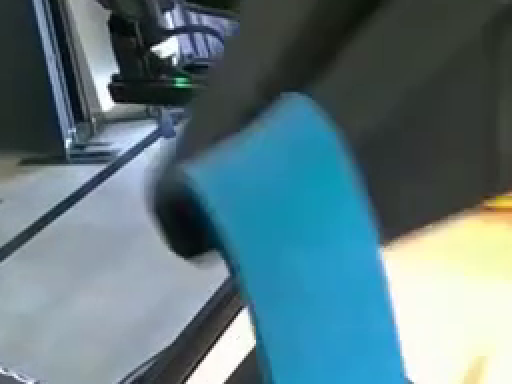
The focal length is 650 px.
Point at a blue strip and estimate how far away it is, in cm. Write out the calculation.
Pixel: (273, 183)
Edge pixels: (262, 367), (395, 333)
Apparent span = √((395 − 262)² + (367 − 333)²) = 137 px
Physical span ≈ 1.3 cm
Depth = focal length × physical span ÷ apparent span = 650 × 1.3 ÷ 137 = 6.2 cm
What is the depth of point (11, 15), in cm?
236.1
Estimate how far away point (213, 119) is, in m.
0.075
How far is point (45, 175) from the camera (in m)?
2.493
